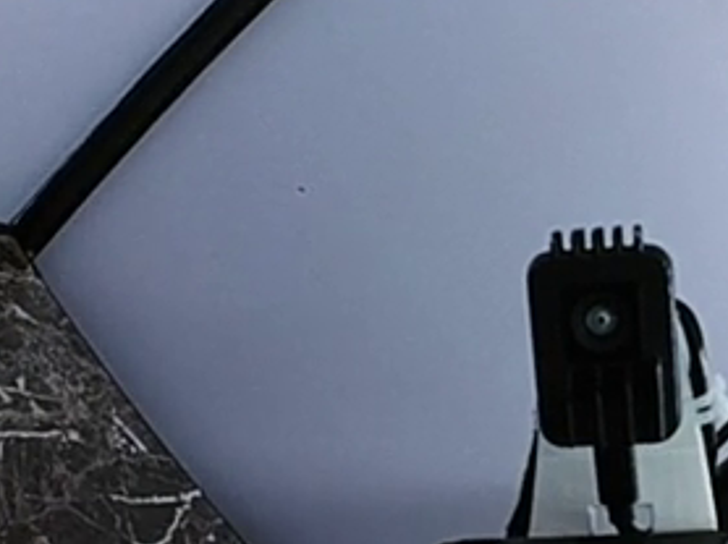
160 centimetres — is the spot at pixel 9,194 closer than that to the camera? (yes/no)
yes
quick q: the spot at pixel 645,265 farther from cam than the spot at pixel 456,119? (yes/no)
no
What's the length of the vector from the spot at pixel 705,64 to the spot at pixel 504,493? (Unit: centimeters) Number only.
40.8
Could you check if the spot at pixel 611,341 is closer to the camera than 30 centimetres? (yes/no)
yes
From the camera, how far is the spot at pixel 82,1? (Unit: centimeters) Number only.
68.8
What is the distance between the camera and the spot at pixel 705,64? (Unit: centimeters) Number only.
71.1
